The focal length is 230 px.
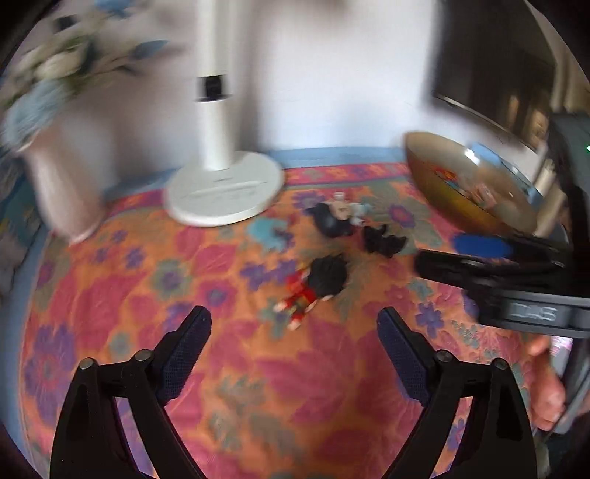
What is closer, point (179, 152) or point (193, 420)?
point (193, 420)

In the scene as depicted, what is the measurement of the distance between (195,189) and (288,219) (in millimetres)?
123

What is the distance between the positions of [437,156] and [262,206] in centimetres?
36.2

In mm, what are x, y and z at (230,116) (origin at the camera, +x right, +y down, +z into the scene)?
(-79, -165, 248)

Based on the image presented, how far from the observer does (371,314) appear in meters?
0.179

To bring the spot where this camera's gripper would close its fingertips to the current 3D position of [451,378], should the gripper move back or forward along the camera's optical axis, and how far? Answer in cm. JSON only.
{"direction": "back", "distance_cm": 7.9}

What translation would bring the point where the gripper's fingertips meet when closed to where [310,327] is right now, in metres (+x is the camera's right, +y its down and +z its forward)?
(0.014, 0.029, 0.039)

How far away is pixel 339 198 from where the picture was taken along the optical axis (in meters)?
0.242

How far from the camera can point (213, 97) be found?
218mm

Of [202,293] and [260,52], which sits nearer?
[202,293]

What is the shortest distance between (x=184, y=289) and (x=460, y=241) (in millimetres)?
252

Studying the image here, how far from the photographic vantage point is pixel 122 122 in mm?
246

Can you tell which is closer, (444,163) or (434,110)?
(444,163)

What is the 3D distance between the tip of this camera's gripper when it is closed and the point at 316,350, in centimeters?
5.5

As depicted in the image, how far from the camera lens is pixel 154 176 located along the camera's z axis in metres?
0.318

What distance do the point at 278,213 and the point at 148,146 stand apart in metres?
0.264

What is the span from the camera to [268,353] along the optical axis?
154 mm

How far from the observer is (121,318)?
0.155m

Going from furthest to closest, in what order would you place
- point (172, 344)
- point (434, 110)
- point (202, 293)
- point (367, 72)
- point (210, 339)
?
point (434, 110)
point (367, 72)
point (202, 293)
point (210, 339)
point (172, 344)

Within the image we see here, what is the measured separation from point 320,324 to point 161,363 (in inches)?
5.20

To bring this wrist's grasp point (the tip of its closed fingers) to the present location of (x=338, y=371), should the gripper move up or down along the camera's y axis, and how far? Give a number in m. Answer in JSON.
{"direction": "down", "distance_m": 0.057}

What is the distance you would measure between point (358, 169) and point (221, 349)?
31.4 centimetres

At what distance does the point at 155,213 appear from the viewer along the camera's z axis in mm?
246

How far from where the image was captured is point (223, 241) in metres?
0.225

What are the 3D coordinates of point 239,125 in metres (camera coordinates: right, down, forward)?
(-0.088, -0.202, 0.336)

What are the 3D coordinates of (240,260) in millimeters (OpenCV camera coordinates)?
(-49, 13, 211)

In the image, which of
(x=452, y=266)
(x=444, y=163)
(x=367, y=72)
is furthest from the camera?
(x=444, y=163)
